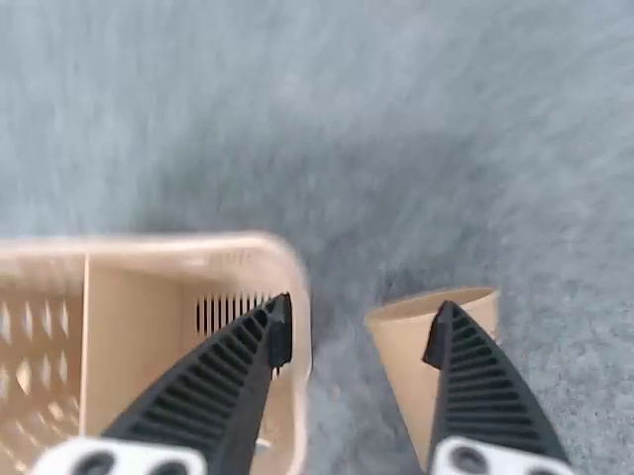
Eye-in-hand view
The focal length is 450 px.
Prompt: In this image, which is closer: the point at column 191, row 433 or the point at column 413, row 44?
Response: I'd say the point at column 191, row 433.

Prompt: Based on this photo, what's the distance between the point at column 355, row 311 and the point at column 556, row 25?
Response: Somewhere around 9.6 inches.

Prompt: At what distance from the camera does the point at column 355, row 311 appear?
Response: 11.2 inches or so.

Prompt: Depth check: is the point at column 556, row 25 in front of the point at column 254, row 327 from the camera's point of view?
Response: no

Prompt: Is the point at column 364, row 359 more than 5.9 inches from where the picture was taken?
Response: yes

